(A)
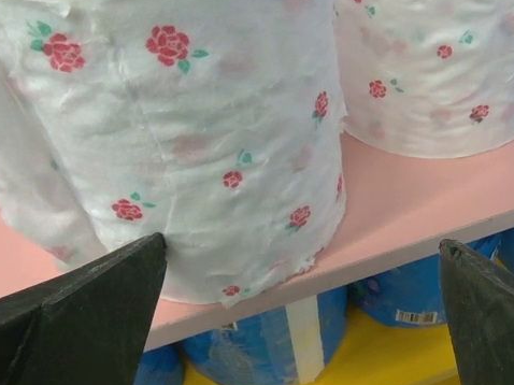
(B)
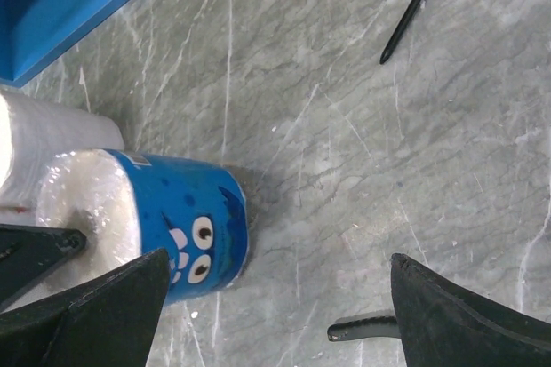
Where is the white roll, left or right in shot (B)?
Left
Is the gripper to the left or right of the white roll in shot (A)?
Right
